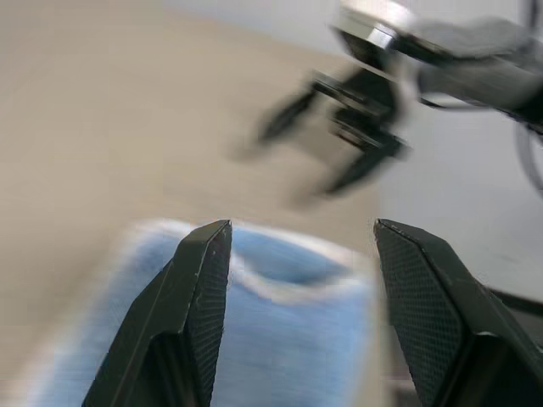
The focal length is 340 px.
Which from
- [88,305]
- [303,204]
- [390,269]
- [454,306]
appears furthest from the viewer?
[303,204]

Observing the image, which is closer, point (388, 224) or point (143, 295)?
point (143, 295)

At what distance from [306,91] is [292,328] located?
7.97 inches

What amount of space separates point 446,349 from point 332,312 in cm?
16.7

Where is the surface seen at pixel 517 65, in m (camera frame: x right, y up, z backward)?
(0.174, 0.100, -0.233)

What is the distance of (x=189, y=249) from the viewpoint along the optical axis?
0.076 meters

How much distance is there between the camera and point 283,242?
26.1 centimetres

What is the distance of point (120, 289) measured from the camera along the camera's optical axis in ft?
0.696

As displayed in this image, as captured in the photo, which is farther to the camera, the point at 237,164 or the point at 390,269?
the point at 237,164

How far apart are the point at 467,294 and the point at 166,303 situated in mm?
58

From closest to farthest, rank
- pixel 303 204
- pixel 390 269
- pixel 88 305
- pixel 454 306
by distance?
pixel 454 306 < pixel 390 269 < pixel 88 305 < pixel 303 204

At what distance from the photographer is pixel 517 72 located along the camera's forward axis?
0.236 metres

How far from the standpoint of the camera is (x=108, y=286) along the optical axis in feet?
0.698

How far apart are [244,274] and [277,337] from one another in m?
0.049

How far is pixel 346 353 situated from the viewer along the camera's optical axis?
20.7cm

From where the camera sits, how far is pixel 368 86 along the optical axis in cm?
26.5

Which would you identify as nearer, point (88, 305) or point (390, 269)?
point (390, 269)

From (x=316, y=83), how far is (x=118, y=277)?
21.9 centimetres

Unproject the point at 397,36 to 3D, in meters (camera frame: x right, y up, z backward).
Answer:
(0.084, 0.113, -0.219)

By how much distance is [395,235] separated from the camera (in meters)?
0.088

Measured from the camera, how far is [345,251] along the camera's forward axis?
26.9 cm

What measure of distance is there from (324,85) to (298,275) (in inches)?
6.34

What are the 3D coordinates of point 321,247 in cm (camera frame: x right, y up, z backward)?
(4.0, -3.3, -26.7)
